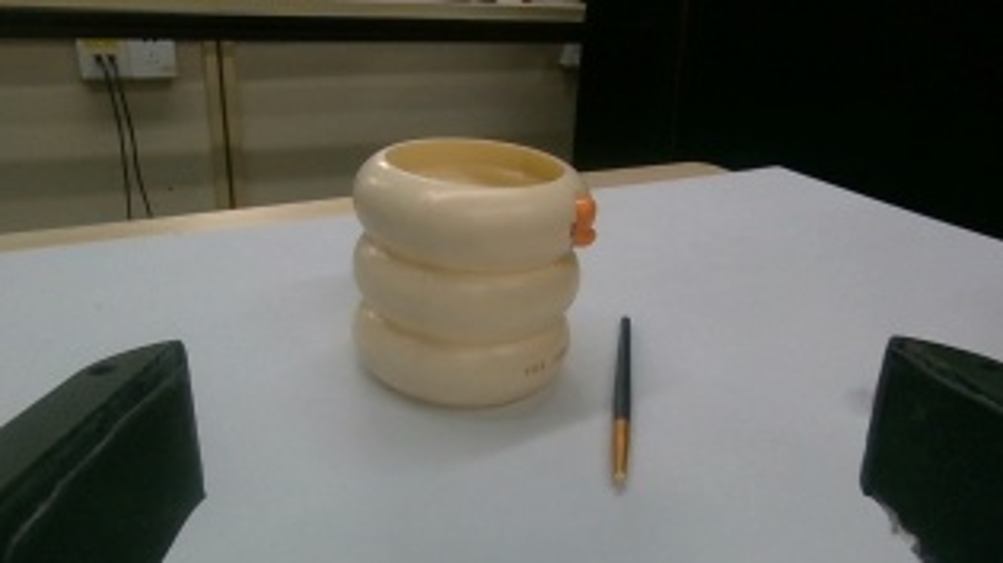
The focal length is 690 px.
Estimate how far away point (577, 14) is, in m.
1.576
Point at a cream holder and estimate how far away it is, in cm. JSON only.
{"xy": [472, 208], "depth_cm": 26.0}
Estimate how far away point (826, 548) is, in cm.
24.6
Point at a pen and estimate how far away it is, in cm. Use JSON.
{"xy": [622, 341], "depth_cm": 36.0}
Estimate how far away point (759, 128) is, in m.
1.412
